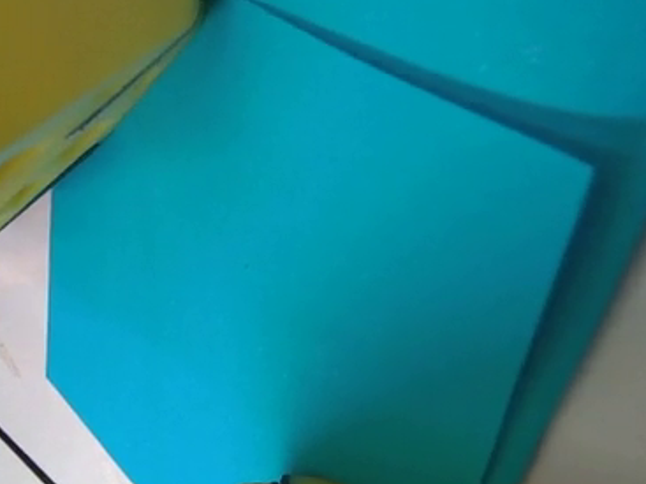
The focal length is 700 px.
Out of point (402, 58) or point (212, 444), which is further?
point (212, 444)

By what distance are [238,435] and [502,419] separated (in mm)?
43

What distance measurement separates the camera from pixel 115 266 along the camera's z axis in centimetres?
10.8

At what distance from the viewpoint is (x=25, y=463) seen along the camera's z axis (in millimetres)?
169

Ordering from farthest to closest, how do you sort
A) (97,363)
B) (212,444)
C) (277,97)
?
(97,363) → (212,444) → (277,97)

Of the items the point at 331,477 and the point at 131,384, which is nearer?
the point at 331,477

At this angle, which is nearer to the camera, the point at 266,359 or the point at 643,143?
the point at 643,143

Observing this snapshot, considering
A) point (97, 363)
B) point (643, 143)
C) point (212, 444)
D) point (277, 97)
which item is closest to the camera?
point (643, 143)

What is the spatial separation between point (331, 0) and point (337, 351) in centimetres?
3.8

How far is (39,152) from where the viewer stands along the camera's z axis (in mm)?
72

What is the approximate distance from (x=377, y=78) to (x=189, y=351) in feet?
0.169

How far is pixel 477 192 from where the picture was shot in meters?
0.064

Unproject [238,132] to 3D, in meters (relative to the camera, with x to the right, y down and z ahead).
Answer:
(-0.010, -0.013, 0.081)

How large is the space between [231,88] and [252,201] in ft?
0.044

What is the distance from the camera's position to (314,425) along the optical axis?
3.38 inches

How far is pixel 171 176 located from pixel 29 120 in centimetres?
3.3

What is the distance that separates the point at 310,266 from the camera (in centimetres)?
7.9

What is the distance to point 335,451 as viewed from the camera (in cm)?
8.5

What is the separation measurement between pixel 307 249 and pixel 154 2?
0.101ft

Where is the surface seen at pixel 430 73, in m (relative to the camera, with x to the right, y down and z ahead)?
(0.010, -0.015, 0.065)

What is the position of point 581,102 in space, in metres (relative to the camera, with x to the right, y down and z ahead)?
(0.020, -0.011, 0.057)

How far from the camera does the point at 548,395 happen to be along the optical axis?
0.065 m

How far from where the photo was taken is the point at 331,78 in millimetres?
71
